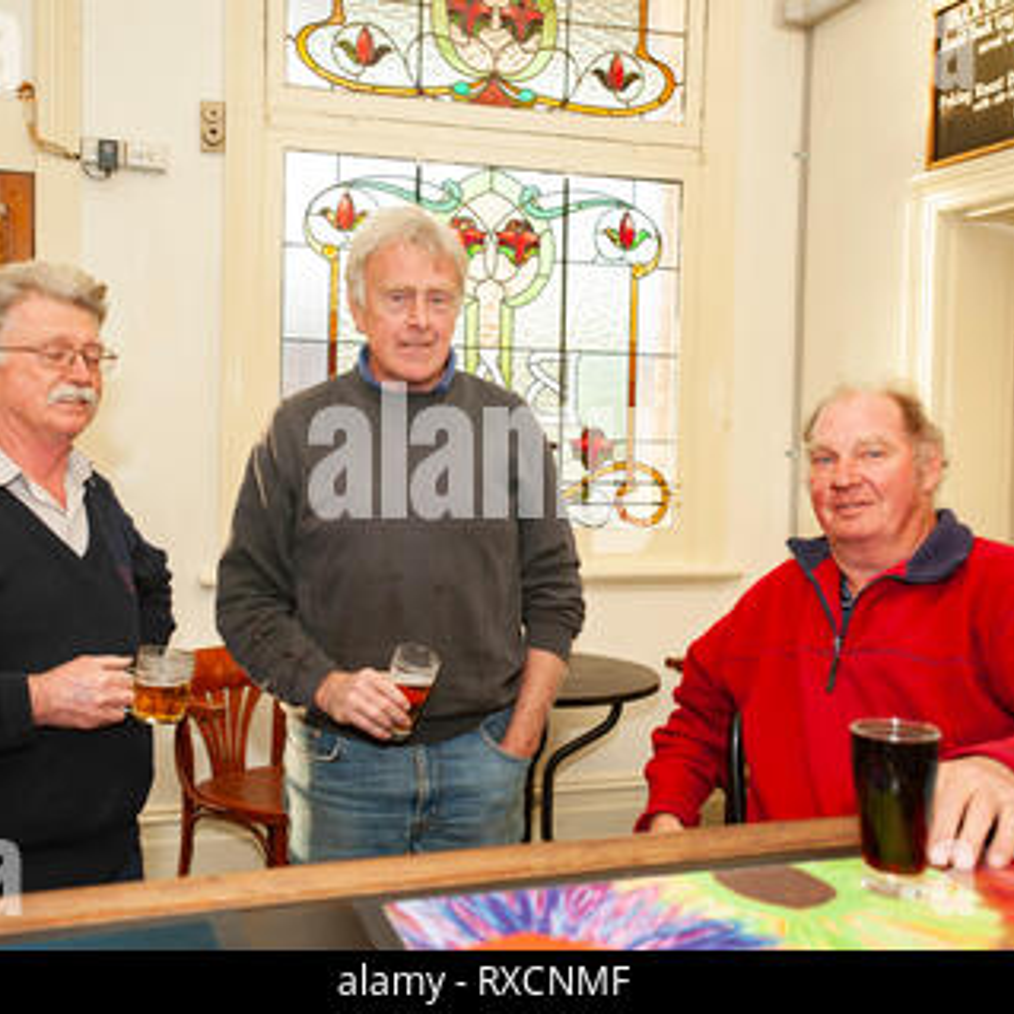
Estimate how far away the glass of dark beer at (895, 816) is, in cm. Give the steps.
Opposite edges: (895, 718), (895, 892)
True size ≈ 15.0 cm
Size in the image = 892 - 718 = 174 px
Focal length ≈ 1160 px
Depth = focal length · true size / size in the image = 1160 · 15.0 / 174 = 100.0 cm
